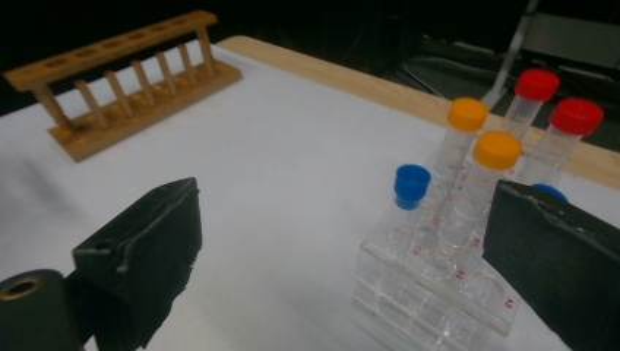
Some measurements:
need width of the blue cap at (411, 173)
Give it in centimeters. 1.4 centimeters wide.
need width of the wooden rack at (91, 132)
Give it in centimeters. 10.9 centimeters wide.
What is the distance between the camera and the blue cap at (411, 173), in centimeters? Looks like 15.3 centimeters.
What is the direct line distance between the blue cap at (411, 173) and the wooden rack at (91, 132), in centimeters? Somewhere around 36.8 centimeters.
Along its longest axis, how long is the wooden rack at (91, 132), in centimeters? I'd say 20.7 centimeters.
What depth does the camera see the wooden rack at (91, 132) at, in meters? It's 0.361 meters away.
